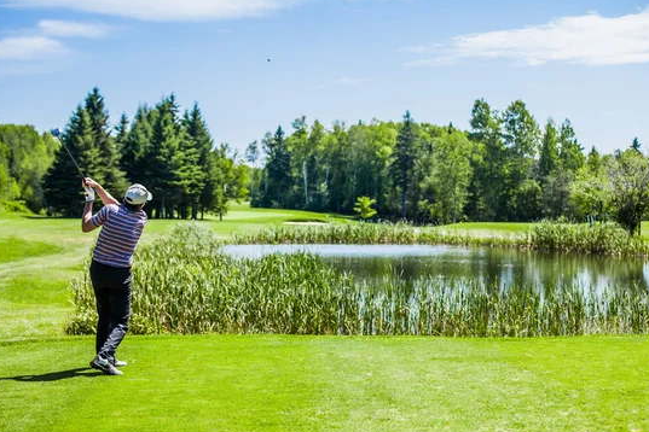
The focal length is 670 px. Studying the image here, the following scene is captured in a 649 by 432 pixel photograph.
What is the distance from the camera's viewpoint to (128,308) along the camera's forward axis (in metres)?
7.69

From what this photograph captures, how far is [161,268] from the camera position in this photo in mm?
14431

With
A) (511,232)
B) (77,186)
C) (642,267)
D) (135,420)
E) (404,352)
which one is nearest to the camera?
(135,420)

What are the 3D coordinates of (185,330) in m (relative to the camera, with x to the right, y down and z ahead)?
(-2.58, 2.12, 12.51)

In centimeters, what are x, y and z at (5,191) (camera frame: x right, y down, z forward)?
(-3731, -290, 7883)

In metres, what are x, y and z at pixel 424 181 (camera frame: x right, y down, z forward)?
(10.89, -3.74, 72.89)

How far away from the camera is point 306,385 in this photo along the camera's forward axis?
698cm

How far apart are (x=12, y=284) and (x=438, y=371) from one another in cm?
1349

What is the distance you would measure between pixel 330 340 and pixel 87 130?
50113mm

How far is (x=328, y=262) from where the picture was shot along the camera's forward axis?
2834cm

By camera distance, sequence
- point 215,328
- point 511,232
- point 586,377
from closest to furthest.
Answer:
point 586,377
point 215,328
point 511,232

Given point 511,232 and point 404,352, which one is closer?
point 404,352

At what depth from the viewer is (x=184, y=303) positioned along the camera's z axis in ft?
41.9

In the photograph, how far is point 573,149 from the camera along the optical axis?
3030 inches

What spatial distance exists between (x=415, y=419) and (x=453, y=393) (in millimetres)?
870

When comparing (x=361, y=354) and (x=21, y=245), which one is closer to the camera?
(x=361, y=354)

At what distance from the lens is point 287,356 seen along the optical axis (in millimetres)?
8396

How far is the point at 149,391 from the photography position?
6.77 metres

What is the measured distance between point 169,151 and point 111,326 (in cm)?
5046

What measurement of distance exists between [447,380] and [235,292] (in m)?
6.71

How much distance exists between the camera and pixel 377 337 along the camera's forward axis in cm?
1026

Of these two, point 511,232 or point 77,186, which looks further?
point 77,186

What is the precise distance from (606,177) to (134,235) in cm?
3886
